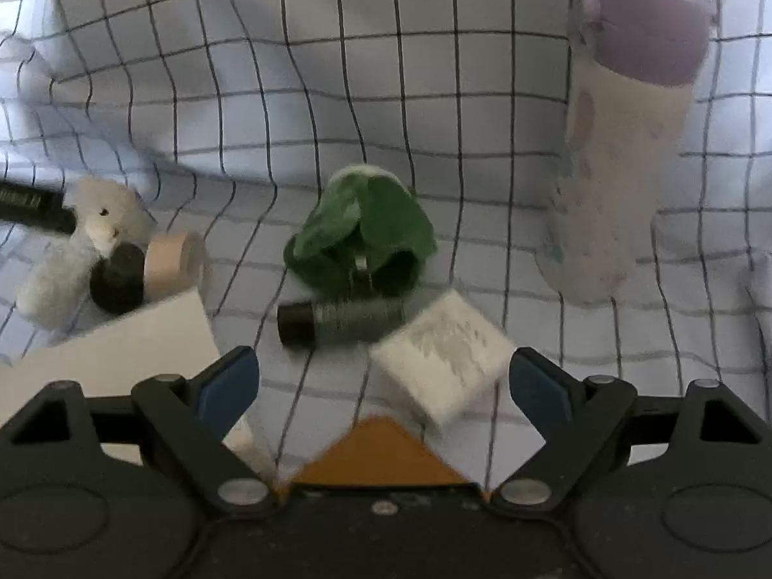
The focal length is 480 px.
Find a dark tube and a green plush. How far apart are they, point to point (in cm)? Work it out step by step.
Dark tube: at (340, 320), depth ≈ 25.1 cm
Green plush: at (363, 231), depth ≈ 24.3 cm
Difference across the image ≈ 4.8 cm
Depth difference = 25.1 − 24.3 = 0.8 cm
Distance = √(difference across the image² + depth difference²) = √(4.8² + 0.8²) = 4.9 cm
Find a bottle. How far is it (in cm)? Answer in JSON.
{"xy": [621, 132], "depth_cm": 18.4}
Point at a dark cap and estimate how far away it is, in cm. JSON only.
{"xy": [116, 278], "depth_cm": 25.9}
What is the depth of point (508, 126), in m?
0.277
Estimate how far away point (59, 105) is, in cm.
28.0
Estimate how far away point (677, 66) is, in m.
0.155
